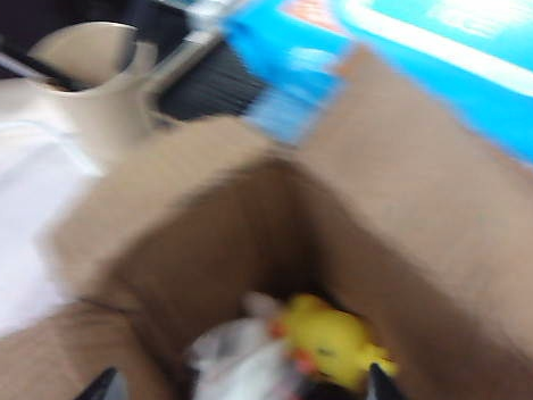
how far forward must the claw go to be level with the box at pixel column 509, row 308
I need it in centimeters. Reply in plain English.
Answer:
Looking down the gripper's axis, the fingertips are behind the box at pixel column 509, row 308 by 5.5 centimeters.
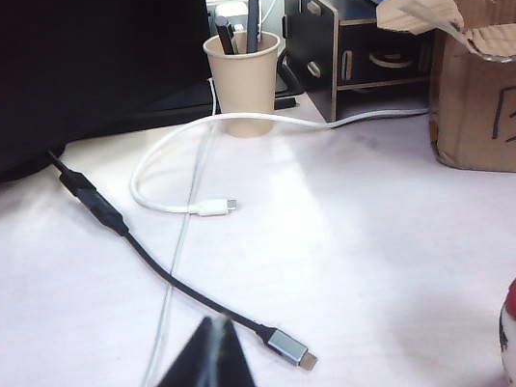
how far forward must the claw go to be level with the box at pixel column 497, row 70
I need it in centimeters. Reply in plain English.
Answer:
Looking down the gripper's axis, the fingertips are behind the box at pixel column 497, row 70 by 26.4 centimeters.
